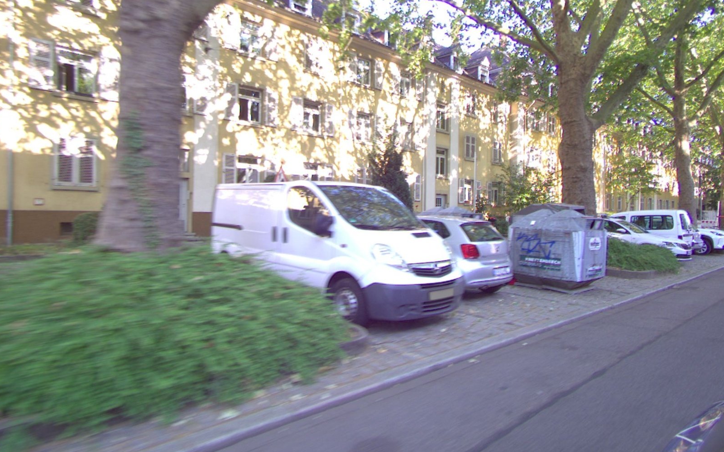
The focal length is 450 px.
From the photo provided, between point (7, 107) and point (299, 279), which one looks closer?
point (299, 279)

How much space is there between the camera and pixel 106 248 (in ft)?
15.5

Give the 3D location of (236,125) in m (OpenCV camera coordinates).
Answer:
(-5.30, -4.08, 18.51)

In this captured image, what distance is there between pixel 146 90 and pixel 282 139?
15.7 meters

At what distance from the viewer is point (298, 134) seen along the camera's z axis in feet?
68.1

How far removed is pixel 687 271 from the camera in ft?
43.1

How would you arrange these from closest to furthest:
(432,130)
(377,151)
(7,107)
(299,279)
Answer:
(299,279)
(7,107)
(377,151)
(432,130)

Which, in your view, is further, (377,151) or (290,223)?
(377,151)

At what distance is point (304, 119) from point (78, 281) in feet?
66.6

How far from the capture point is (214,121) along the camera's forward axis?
57.9 ft

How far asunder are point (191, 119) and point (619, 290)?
49.0 feet

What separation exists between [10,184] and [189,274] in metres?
12.5

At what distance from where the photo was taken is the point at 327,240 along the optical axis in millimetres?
6060

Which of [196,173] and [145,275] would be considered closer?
[145,275]

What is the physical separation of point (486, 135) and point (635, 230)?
17733mm

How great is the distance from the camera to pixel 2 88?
42.4 ft

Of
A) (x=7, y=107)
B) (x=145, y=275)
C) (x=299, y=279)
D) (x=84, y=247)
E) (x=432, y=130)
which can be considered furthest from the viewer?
(x=432, y=130)

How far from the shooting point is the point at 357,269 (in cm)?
567

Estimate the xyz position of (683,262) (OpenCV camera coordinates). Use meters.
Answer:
(10.21, 1.10, 15.18)

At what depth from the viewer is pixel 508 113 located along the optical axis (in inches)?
1350

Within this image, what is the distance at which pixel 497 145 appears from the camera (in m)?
33.1

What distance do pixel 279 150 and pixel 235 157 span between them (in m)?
2.80

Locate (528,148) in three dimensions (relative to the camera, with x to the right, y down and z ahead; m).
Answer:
(12.57, -5.72, 35.09)
